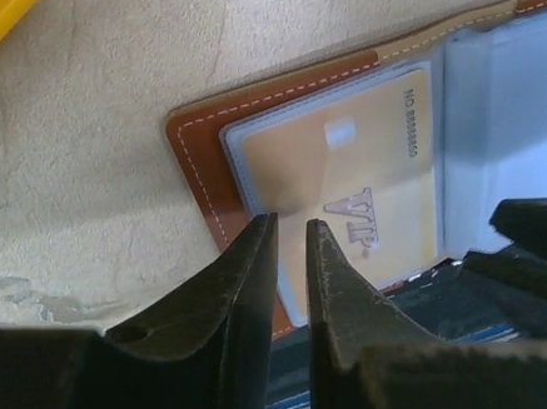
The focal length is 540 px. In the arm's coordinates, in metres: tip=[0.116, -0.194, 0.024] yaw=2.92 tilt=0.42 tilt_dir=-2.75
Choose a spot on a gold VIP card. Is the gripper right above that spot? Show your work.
Gold VIP card: pixel (332, 156)
Where the gripper would land: (280, 203)
Offset right in the image ~ 0.016 m
Offset up in the image ~ 0.014 m
Image right, in the arm's axes = (cos(yaw), sin(yaw)) = (cos(2.92), sin(2.92)) = (-0.976, 0.220)
Image up, in the arm's axes = (-sin(yaw), cos(yaw)) = (-0.220, -0.976)
Move = offset right * image right + offset up * image up = 0.016 * (-0.976, 0.220) + 0.014 * (-0.220, -0.976) = (-0.019, -0.010) m
Target = tip + move = (0.116, -0.194) + (-0.019, -0.010) = (0.097, -0.204) m
Distance to move = sqrt((-0.019)**2 + (-0.010)**2) = 0.021 m
Lined up (within 0.02 m)? 0.021 >= 0.02, so no
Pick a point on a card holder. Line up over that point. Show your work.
Card holder: pixel (523, 79)
Where the gripper would land: (280, 203)
Offset right in the image ~ 0.073 m
Offset up in the image ~ 0.032 m
Image right, in the arm's axes = (cos(yaw), sin(yaw)) = (cos(2.92), sin(2.92)) = (-0.976, 0.220)
Image up, in the arm's axes = (-sin(yaw), cos(yaw)) = (-0.220, -0.976)
Move = offset right * image right + offset up * image up = 0.073 * (-0.976, 0.220) + 0.032 * (-0.220, -0.976) = (-0.078, -0.015) m
Target = tip + move = (0.116, -0.194) + (-0.078, -0.015) = (0.038, -0.209) m
Distance to move = sqrt((-0.078)**2 + (-0.015)**2) = 0.079 m
Lined up before moving (within 0.02 m)? 0.079 >= 0.02, so no
